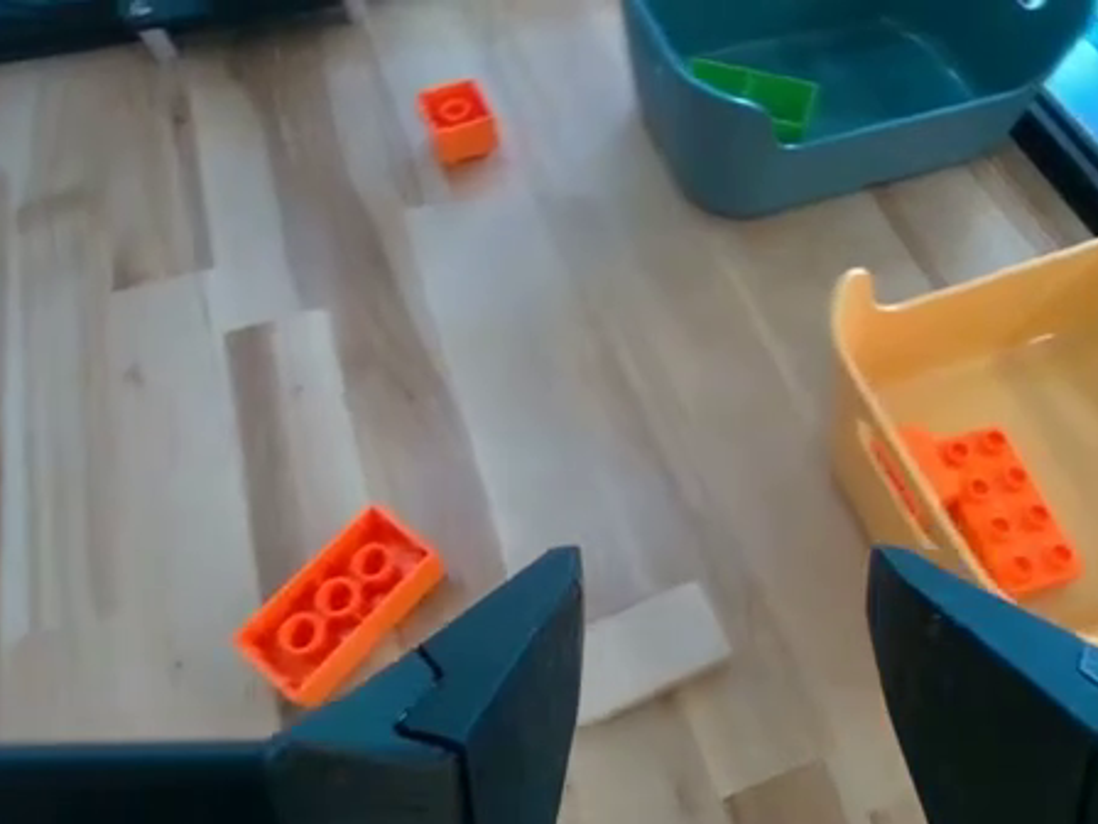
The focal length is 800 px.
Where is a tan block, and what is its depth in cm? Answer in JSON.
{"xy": [643, 648], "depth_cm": 27.3}
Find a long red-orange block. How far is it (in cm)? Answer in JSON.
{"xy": [334, 602], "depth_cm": 27.5}
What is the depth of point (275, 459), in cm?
31.9
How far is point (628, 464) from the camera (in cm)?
32.7
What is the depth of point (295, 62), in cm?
43.4
